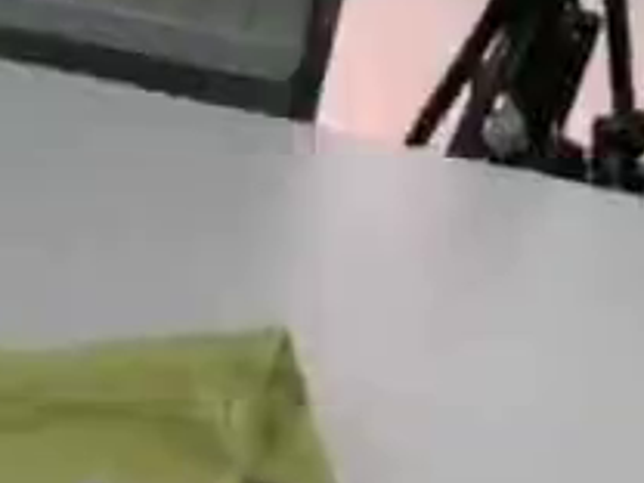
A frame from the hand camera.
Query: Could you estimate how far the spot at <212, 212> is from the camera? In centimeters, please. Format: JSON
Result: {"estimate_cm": 46}
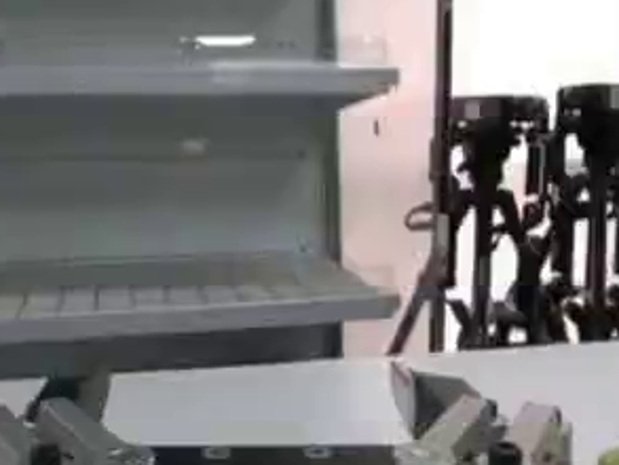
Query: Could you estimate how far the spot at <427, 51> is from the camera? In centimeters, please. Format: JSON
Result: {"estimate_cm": 164}
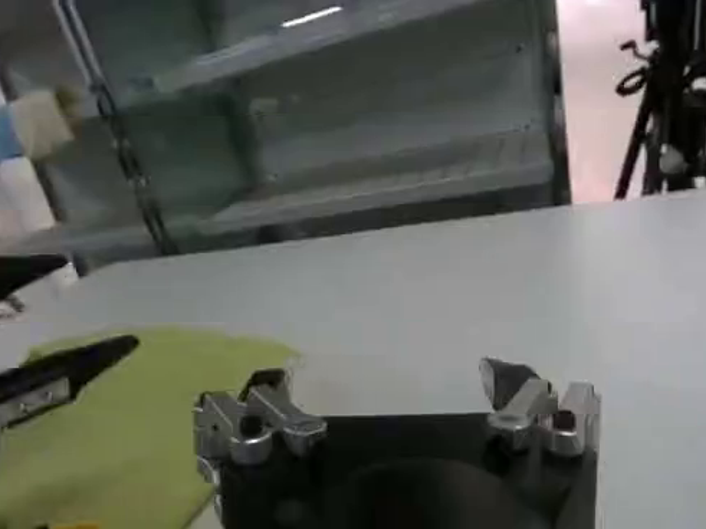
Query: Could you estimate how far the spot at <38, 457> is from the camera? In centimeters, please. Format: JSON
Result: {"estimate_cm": 36}
